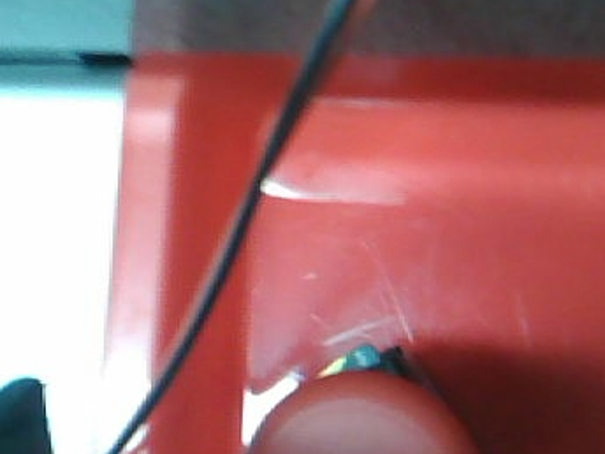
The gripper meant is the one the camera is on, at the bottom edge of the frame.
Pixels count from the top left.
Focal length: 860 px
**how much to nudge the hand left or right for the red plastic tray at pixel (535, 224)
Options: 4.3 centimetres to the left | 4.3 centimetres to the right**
4.3 centimetres to the right

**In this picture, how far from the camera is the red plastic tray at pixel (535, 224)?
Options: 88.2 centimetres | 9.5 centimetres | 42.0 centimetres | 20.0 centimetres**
20.0 centimetres

